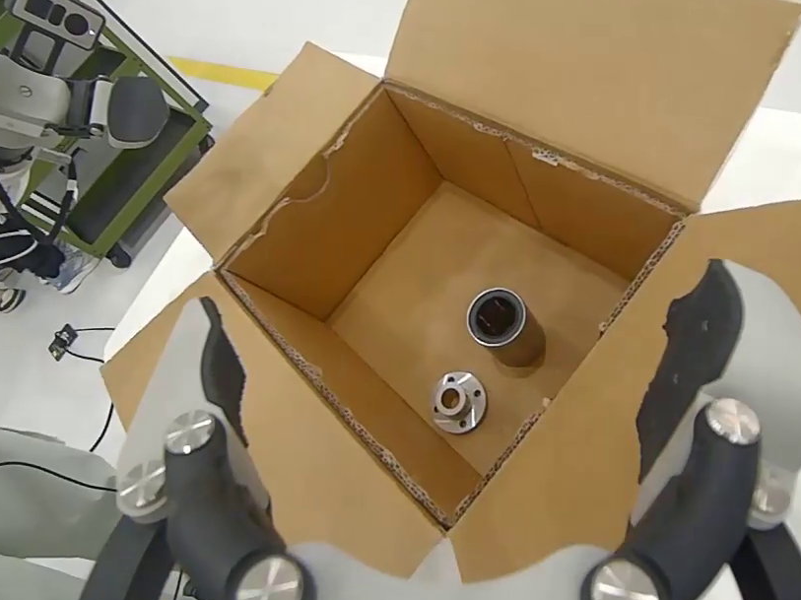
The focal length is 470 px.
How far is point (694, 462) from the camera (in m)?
0.070
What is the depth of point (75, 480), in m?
0.724
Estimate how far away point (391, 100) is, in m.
0.441
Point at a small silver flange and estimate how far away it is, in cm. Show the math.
Location: (458, 404)
Edges: (432, 402), (486, 402)
Size in the image = 486 - 432 = 54 px
Physical size ~ 4.9 cm
Depth = focal length * physical size / size in the image = 470 * 4.9 / 54 = 42.6 cm
